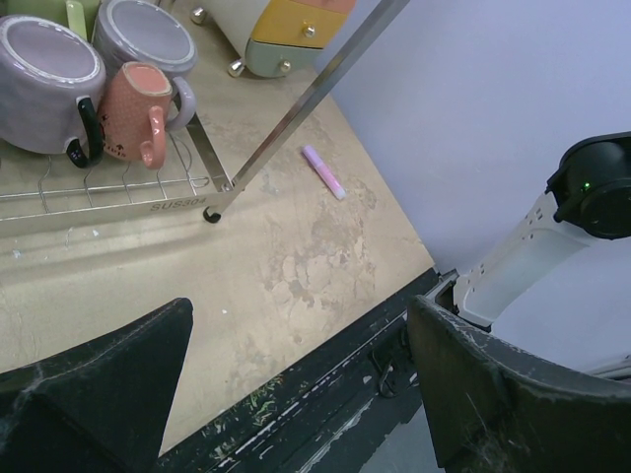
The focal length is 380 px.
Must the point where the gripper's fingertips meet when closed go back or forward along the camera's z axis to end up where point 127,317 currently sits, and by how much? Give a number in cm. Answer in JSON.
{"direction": "forward", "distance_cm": 23.9}

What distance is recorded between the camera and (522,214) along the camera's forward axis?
746 millimetres

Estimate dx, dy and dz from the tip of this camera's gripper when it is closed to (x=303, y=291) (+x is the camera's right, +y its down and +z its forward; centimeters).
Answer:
(-1.7, 5.0, 41.1)

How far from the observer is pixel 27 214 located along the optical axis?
0.373 metres

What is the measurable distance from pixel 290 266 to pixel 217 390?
0.688 ft

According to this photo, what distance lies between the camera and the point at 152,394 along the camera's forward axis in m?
0.111

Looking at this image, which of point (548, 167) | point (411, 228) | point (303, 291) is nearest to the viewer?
point (303, 291)

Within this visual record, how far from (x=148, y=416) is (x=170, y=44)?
426mm

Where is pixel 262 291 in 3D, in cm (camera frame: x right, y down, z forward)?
(-7.7, 6.8, 51.2)

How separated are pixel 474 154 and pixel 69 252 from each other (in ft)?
2.343

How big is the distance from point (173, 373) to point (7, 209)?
0.353 m

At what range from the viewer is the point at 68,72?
0.322 meters

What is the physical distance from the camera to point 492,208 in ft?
2.556

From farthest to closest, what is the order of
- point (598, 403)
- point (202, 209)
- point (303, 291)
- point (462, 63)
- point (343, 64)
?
point (462, 63)
point (303, 291)
point (202, 209)
point (343, 64)
point (598, 403)

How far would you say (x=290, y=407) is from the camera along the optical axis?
17.94 inches

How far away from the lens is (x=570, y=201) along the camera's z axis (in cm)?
37.3

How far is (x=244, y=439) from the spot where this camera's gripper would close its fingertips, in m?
0.327

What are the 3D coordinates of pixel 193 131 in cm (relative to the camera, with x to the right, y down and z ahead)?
(-16.2, -13.9, 48.9)

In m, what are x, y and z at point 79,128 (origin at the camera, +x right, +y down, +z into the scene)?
(-0.226, -0.105, 0.356)

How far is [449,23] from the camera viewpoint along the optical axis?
0.748 m

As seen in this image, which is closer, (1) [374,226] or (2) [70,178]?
(2) [70,178]

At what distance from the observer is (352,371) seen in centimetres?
54.1

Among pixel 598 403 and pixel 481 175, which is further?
pixel 481 175

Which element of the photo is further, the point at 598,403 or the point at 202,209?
the point at 202,209

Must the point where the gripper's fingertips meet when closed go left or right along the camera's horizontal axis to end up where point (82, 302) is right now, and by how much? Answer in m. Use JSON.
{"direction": "left", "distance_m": 0.222}

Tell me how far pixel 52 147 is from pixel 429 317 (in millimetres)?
390

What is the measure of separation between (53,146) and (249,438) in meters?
0.353
